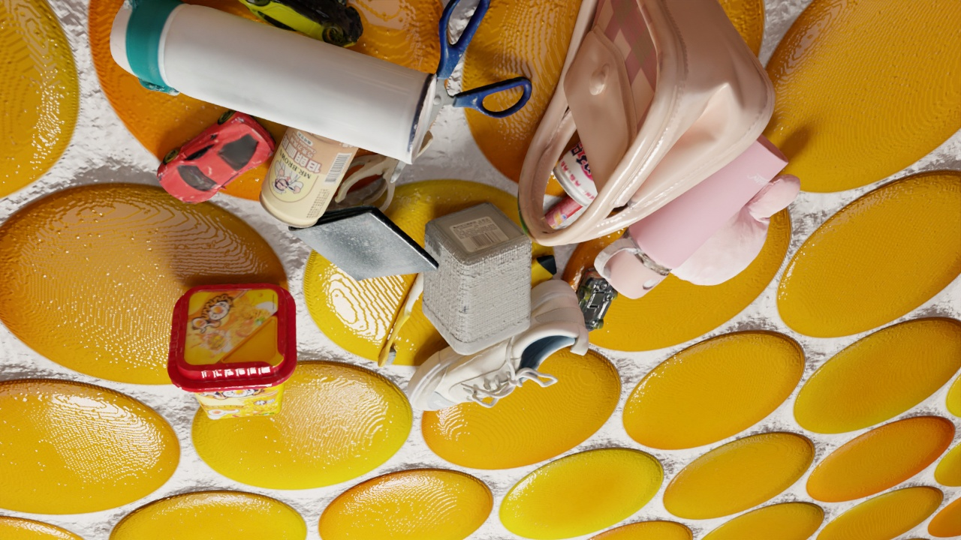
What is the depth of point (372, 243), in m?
0.64
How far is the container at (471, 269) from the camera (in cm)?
68.0
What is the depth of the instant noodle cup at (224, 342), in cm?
69.7
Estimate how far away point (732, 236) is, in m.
0.71
